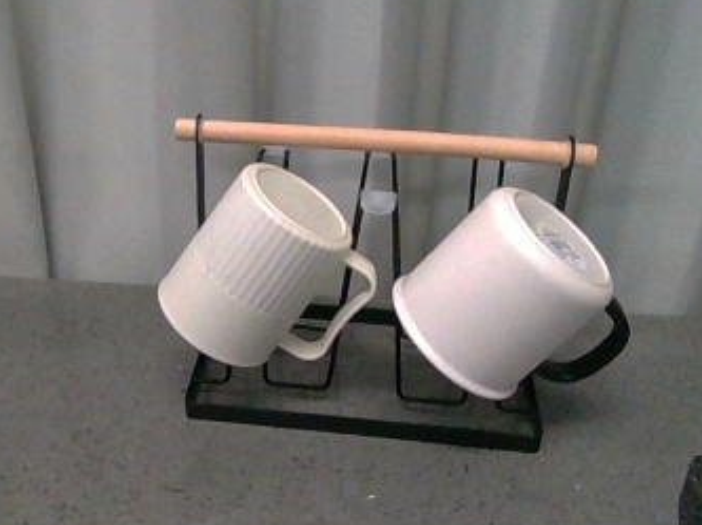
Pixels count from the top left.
Input: How far away from the fingertips is the small white cup at (270, 247)?
(A) 190 millimetres (B) 360 millimetres
Output: B
